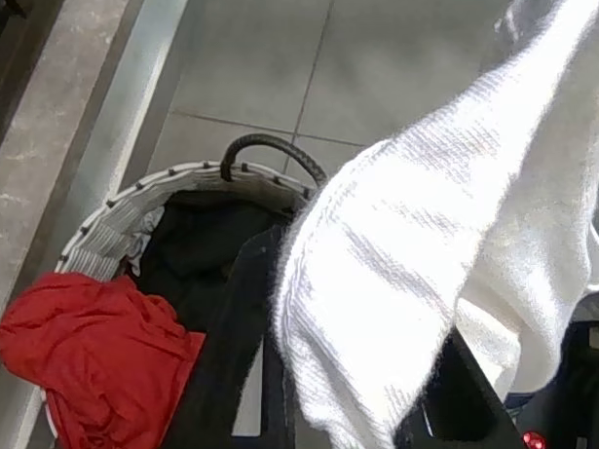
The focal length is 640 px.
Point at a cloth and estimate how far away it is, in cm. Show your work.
Position in the image: (211, 220)
Opposite edges: (164, 298), (237, 195)
Span in the image = sqrt((237 - 164)^2 + (298 - 195)^2) = 126 px
Real span: about 14.1 cm
Distance = focal length * real span / span in the image = 640 * 14.1 / 126 = 71.6 cm
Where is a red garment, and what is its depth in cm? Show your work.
Position in the image: (94, 342)
Opposite edges: (51, 413), (154, 296)
Span in the image = sqrt((154 - 51)^2 + (413 - 296)^2) = 156 px
Real span: about 15.9 cm
Distance = focal length * real span / span in the image = 640 * 15.9 / 156 = 65.2 cm
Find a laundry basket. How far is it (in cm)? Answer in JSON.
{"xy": [94, 251], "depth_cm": 75.6}
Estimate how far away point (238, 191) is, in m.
0.721
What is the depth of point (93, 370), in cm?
64.6
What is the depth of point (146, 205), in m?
0.747
